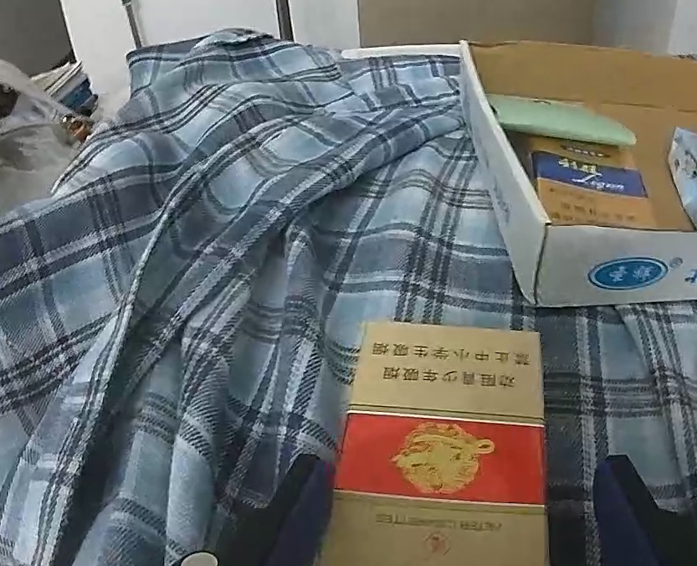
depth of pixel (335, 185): 0.230 m.
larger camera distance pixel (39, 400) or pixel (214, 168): Pixel (214, 168).
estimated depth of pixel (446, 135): 0.278 m.
